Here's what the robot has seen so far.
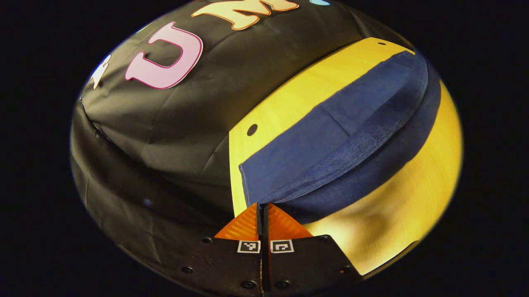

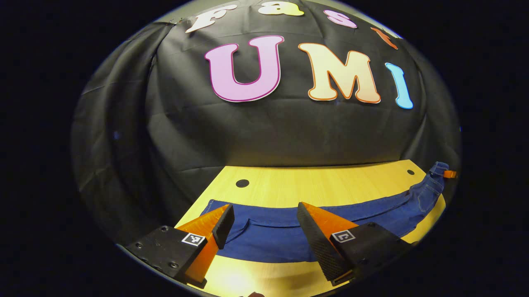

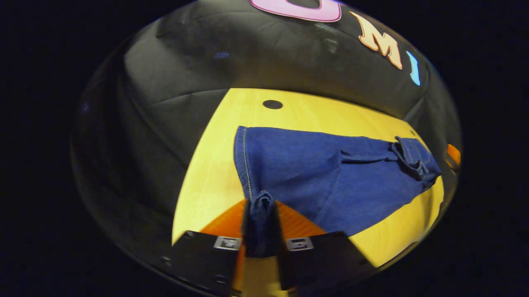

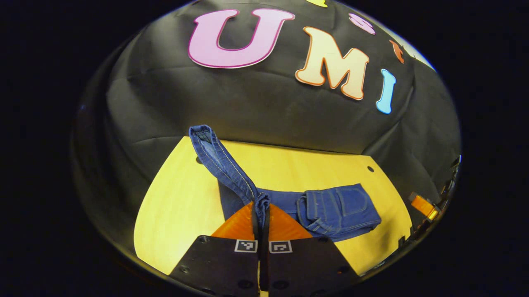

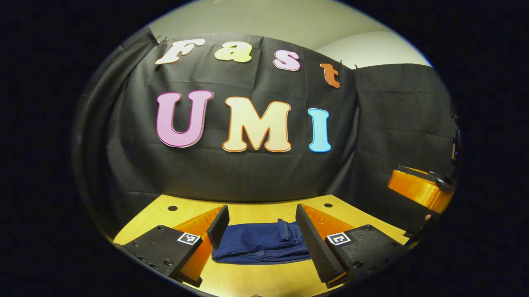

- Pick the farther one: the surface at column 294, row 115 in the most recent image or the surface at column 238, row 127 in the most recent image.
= surface at column 294, row 115 in the most recent image
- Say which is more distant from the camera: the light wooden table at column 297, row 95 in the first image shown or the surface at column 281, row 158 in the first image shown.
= light wooden table at column 297, row 95 in the first image shown
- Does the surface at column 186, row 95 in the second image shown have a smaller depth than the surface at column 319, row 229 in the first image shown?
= no
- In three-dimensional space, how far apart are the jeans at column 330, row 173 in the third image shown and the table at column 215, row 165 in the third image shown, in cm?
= 16.8
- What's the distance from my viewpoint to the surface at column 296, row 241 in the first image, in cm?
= 6.3
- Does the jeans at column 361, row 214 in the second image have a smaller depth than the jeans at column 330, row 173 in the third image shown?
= no
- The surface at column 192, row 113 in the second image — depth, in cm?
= 48.7
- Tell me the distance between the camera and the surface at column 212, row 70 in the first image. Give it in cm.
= 35.0
